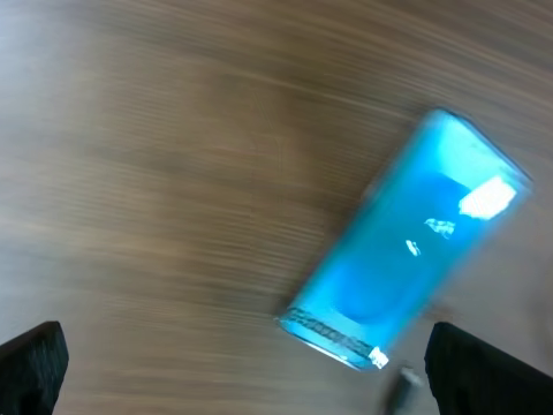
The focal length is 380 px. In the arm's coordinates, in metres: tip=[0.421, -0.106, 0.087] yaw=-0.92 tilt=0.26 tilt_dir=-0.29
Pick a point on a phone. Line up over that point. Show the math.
Phone: pixel (453, 185)
Where the gripper would land: (208, 217)
Error right in the image: about 0.132 m
Error up in the image: about 0.014 m
Image right, in the arm's axes = (cos(yaw), sin(yaw)) = (cos(-0.92), sin(-0.92)) = (0.606, -0.796)
Image up, in the arm's axes = (-sin(yaw), cos(yaw)) = (0.796, 0.606)
Move = error right * image right + error up * image up = 0.132 * (0.606, -0.796) + 0.014 * (0.796, 0.606) = (0.091, -0.097) m
New position = tip + move = (0.421, -0.106) + (0.091, -0.097) = (0.512, -0.203) m
Distance to move = sqrt(0.091^2 + (-0.097)^2) = 0.133 m
Lined up before moving (within 0.02 m)? 0.133 >= 0.02, so no
